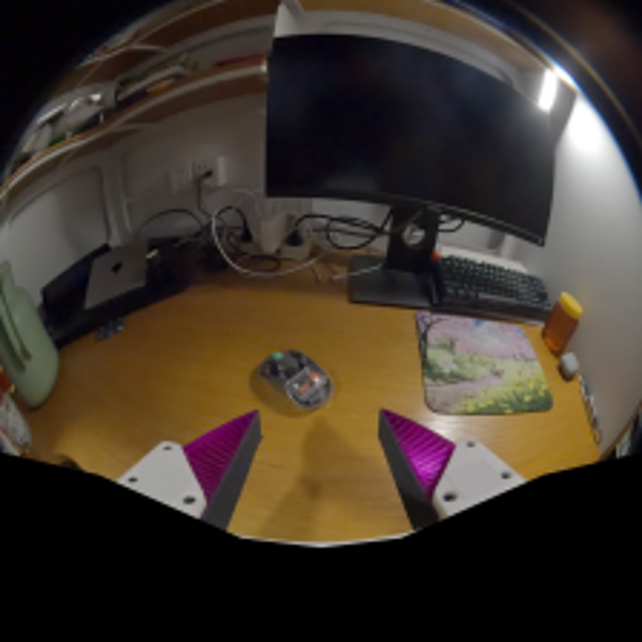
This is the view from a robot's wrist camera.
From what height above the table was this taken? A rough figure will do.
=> 26 cm
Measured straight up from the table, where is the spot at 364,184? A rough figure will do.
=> 21 cm
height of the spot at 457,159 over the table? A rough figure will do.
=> 28 cm
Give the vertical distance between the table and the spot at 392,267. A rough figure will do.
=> 2 cm
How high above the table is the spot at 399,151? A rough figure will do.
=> 27 cm
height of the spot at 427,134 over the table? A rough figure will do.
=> 31 cm
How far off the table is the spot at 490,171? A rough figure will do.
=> 28 cm
